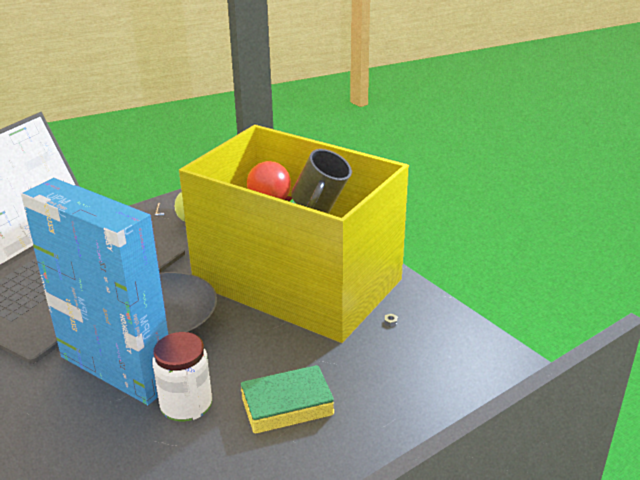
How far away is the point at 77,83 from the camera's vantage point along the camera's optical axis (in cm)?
340.6

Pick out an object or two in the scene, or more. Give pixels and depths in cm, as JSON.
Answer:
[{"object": "jar", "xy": [182, 376], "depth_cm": 100.4}, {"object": "box", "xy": [99, 283], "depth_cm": 100.4}]

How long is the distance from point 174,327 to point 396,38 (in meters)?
3.045

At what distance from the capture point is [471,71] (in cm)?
391.4

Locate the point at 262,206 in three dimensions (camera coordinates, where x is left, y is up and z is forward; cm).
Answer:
(8.5, 5.0, 114.4)

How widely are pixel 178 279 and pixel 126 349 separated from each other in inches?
10.26

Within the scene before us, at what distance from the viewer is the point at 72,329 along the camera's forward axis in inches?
43.57

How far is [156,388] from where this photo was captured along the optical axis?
42.69 inches

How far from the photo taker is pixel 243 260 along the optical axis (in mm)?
1225

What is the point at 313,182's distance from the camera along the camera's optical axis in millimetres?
1178

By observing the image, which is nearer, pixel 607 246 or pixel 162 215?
pixel 162 215

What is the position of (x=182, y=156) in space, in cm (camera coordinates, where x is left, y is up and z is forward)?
(55.8, 33.9, 312.9)

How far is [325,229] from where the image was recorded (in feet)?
3.598

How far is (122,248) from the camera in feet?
3.093

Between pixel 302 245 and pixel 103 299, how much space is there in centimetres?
29.5

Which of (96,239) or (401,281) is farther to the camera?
(401,281)

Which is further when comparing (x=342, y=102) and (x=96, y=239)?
(x=342, y=102)

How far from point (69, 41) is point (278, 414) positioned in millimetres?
2720
